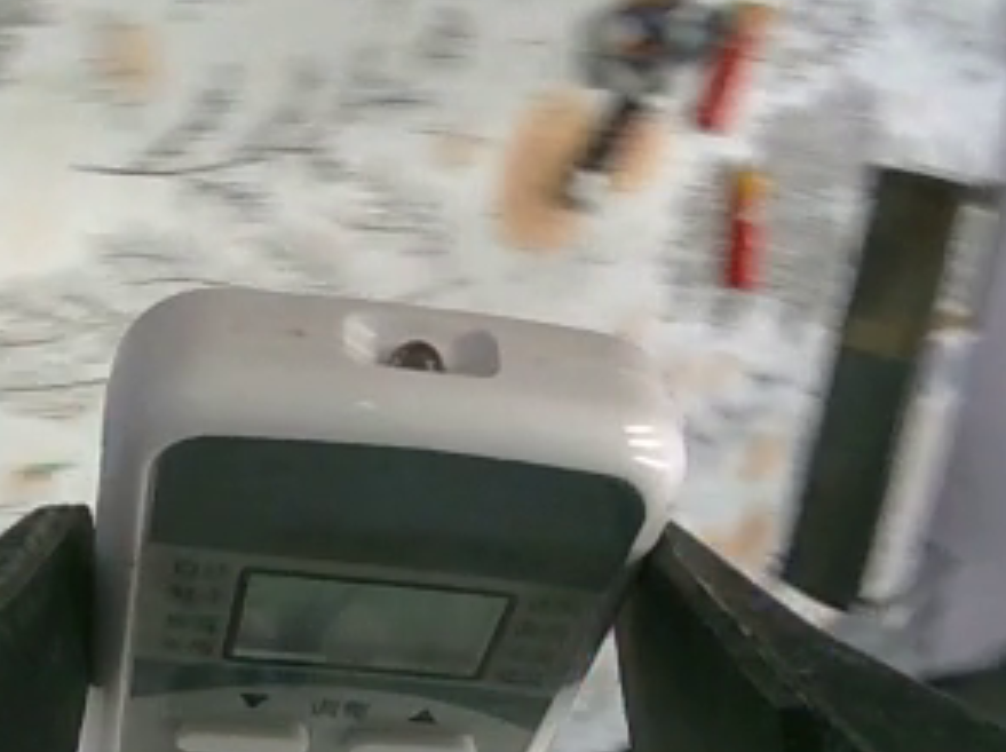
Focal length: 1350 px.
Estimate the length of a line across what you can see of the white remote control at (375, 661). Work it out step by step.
Real span ≈ 5.0 cm
Opposite edges: (97, 640), (580, 678)
Apparent span = √((580 − 97)² + (678 − 640)²) = 484 px
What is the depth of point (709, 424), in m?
0.504
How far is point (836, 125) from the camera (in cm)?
50.9
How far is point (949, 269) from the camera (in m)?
0.533
